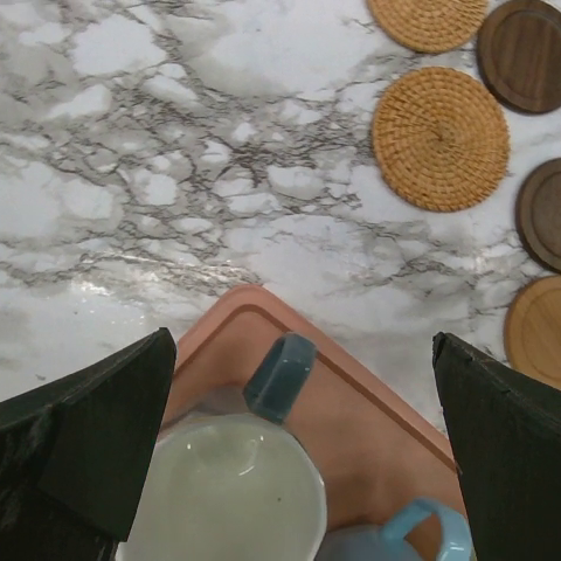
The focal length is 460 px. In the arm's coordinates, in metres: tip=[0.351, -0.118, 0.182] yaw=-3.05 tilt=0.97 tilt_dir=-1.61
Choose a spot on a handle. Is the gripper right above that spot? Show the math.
Handle: pixel (455, 531)
Spot straight below the gripper: (283, 338)
Error right in the image ≈ 0.080 m
Error up in the image ≈ -0.090 m
Image right, in the arm's axes = (cos(yaw), sin(yaw)) = (cos(-3.05), sin(-3.05)) = (-0.996, -0.091)
Image up, in the arm's axes = (-sin(yaw), cos(yaw)) = (0.091, -0.996)
Move = error right × image right + error up × image up = 0.080 × (-0.996, -0.091) + (-0.090) × (0.091, -0.996) = (-0.088, 0.082) m
Goal = tip + move = (0.351, -0.118) + (-0.088, 0.082) = (0.263, -0.036) m
Distance to move = √((-0.088)² + 0.082²) = 0.120 m
Lined up (within 0.02 m)? 0.120 ≥ 0.02, so no
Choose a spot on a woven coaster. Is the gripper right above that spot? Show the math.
Woven coaster: pixel (440, 133)
Spot straight below the gripper: (283, 338)
Error right in the image ≈ 0.123 m
Error up in the image ≈ 0.144 m
Image right, in the arm's axes = (cos(yaw), sin(yaw)) = (cos(-3.05), sin(-3.05)) = (-0.996, -0.091)
Image up, in the arm's axes = (-sin(yaw), cos(yaw)) = (0.091, -0.996)
Move = error right × image right + error up × image up = 0.123 × (-0.996, -0.091) + 0.144 × (0.091, -0.996) = (-0.109, -0.155) m
Goal = tip + move = (0.351, -0.118) + (-0.109, -0.155) = (0.242, -0.273) m
Distance to move = √((-0.109)² + (-0.155)²) = 0.189 m
Lined up (within 0.02 m)? 0.189 ≥ 0.02, so no
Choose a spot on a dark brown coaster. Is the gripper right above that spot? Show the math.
Dark brown coaster: pixel (527, 41)
Spot straight below the gripper: (283, 338)
Error right in the image ≈ 0.195 m
Error up in the image ≈ 0.223 m
Image right, in the arm's axes = (cos(yaw), sin(yaw)) = (cos(-3.05), sin(-3.05)) = (-0.996, -0.091)
Image up, in the arm's axes = (-sin(yaw), cos(yaw)) = (0.091, -0.996)
Move = error right × image right + error up × image up = 0.195 × (-0.996, -0.091) + 0.223 × (0.091, -0.996) = (-0.174, -0.240) m
Goal = tip + move = (0.351, -0.118) + (-0.174, -0.240) = (0.177, -0.358) m
Distance to move = √((-0.174)² + (-0.240)²) = 0.296 m
Lined up (within 0.02 m)? 0.296 ≥ 0.02, so no
